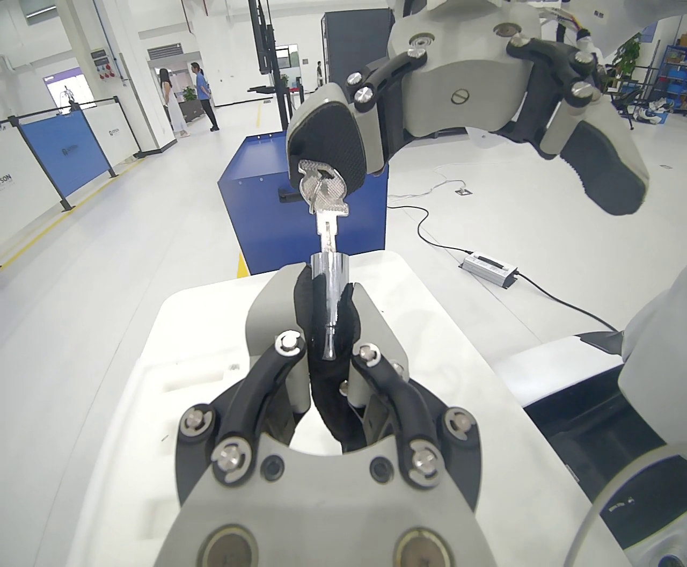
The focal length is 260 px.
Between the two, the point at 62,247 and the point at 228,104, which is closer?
the point at 62,247

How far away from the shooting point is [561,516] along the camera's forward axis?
0.247 meters

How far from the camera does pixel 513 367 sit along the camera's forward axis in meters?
0.667

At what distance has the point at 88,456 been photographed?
2.899ft

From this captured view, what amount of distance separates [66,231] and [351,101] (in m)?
3.849

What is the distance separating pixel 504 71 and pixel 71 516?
1.409m

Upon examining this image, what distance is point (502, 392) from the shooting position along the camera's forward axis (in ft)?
1.197

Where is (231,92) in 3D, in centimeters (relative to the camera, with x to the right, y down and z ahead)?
(-228.7, -460.4, 581.2)

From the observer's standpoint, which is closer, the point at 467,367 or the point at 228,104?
the point at 467,367

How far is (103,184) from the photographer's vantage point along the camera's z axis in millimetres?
3937

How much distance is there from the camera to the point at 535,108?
0.356ft

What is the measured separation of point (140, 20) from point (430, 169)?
6.499 m

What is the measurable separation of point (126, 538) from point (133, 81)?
6.495m

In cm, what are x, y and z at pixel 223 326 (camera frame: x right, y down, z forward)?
(-21.9, 7.9, 53.3)

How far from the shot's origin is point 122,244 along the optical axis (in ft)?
7.241

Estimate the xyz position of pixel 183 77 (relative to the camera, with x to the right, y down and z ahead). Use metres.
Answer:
(-3.218, -4.684, 5.390)

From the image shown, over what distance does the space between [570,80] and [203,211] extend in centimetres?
289.0

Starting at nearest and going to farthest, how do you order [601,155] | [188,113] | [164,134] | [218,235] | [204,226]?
[601,155], [218,235], [204,226], [164,134], [188,113]

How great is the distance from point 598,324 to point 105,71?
23.065 feet

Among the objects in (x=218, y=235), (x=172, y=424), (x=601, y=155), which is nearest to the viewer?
(x=601, y=155)

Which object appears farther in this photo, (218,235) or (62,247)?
(62,247)

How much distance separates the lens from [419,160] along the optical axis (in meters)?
3.201

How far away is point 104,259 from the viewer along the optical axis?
2.037 metres
